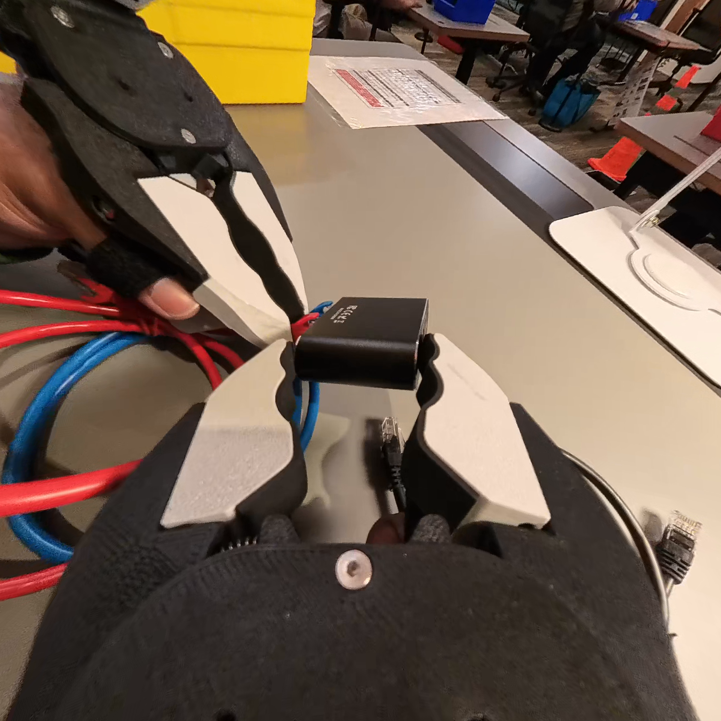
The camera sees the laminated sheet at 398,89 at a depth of 0.463 m.
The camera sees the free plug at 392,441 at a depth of 0.169 m.
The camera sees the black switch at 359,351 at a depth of 0.119 m.
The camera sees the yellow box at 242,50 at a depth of 0.313 m.
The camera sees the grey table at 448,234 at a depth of 0.298 m.
